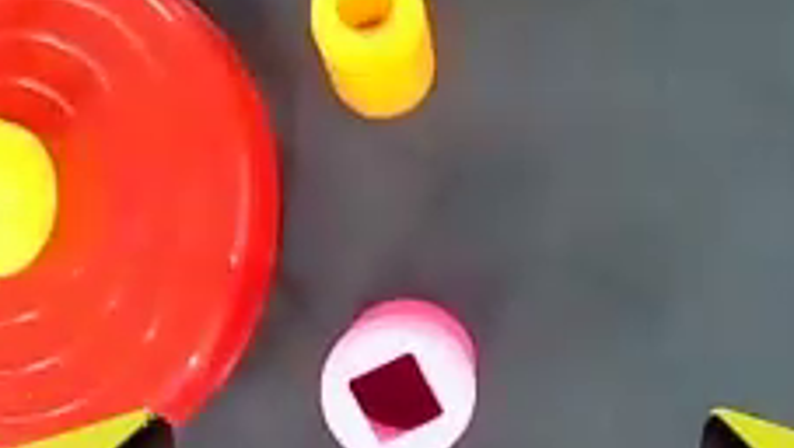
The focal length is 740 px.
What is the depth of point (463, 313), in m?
0.212
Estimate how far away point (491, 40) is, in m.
0.223
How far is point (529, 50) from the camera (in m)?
0.223
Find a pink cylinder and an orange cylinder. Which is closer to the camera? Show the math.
Pink cylinder: pixel (403, 365), depth ≈ 16.1 cm
Orange cylinder: pixel (372, 15), depth ≈ 18.4 cm
Compare the depths: 16.1 < 18.4
Closer: pink cylinder
